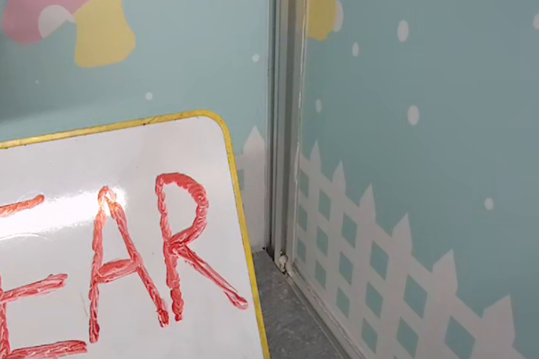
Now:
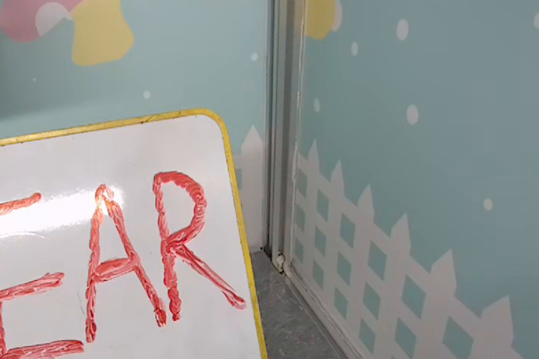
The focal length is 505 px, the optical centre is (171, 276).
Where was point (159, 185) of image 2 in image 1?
[162, 186]
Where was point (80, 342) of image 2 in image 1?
[84, 343]
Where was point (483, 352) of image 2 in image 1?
[485, 351]
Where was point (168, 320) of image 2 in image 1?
[171, 320]
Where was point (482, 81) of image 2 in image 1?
[482, 81]
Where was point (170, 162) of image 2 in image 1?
[172, 164]
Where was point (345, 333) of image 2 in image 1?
[347, 333]
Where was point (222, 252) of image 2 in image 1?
[224, 253]
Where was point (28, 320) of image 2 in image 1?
[32, 321]
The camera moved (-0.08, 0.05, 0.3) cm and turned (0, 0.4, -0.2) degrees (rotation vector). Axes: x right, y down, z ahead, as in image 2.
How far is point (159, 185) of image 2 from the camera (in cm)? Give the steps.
Same point in image 1: (162, 186)
Lens distortion: small, but non-square pixels can throw off triangulation
Estimated depth ≈ 45.6 cm
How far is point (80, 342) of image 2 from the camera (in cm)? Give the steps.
Same point in image 1: (84, 343)
Lens distortion: small
With the camera's turn undone = (84, 343) rotated by (0, -0.4, 0.2) degrees = (80, 343)
Parallax in y = 343 - 342 = 1 px, too small to triangulate
Estimated depth ≈ 44.5 cm
